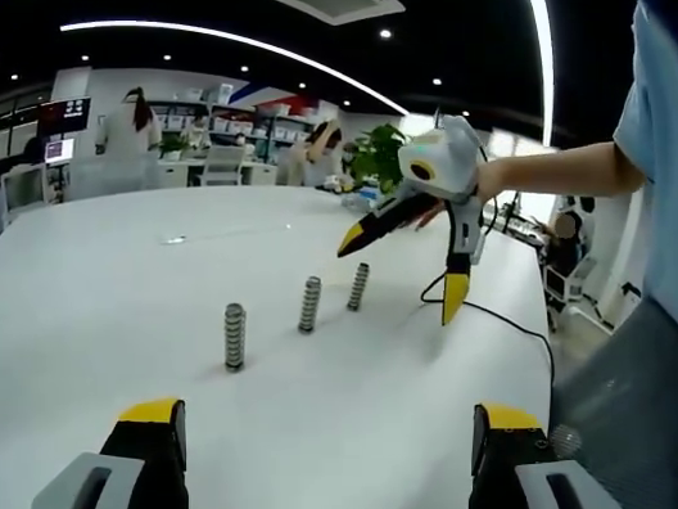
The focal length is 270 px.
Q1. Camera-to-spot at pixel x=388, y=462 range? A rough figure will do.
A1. The spot at pixel x=388, y=462 sits 14 cm from the camera.

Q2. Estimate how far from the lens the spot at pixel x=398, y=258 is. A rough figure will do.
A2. In camera coordinates, the spot at pixel x=398, y=258 has a depth of 56 cm.

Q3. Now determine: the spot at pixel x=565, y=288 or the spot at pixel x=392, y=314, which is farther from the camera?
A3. Out of the spot at pixel x=565, y=288 and the spot at pixel x=392, y=314, the one further from the camera is the spot at pixel x=565, y=288.

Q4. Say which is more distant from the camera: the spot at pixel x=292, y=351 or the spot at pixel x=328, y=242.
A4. Of the spot at pixel x=292, y=351 and the spot at pixel x=328, y=242, the one farther from the camera is the spot at pixel x=328, y=242.

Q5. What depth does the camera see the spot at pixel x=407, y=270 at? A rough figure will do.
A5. The distance between the camera and the spot at pixel x=407, y=270 comes out to 50 cm.

